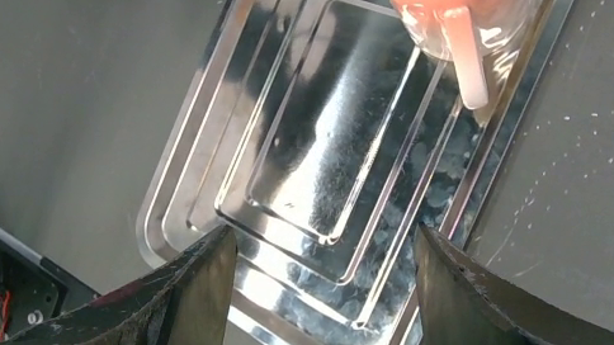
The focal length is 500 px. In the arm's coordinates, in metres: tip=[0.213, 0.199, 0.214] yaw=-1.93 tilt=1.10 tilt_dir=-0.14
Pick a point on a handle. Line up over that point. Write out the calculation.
Handle: at (462, 37)
Spot straight below the gripper: (450, 250)
Offset right in the image ≈ 0.025 m
Offset up in the image ≈ 0.114 m
Image right, in the arm's axes = (cos(yaw), sin(yaw)) = (cos(-1.93), sin(-1.93)) = (-0.352, -0.936)
Image up, in the arm's axes = (-sin(yaw), cos(yaw)) = (0.936, -0.352)
Move = offset right × image right + offset up × image up = 0.025 × (-0.352, -0.936) + 0.114 × (0.936, -0.352) = (0.098, -0.064) m
Target = tip + move = (0.213, 0.199) + (0.098, -0.064) = (0.311, 0.135) m
Distance to move = √(0.098² + (-0.064)²) = 0.117 m
Already lined up (within 0.02 m)? 0.117 ≥ 0.02, so no
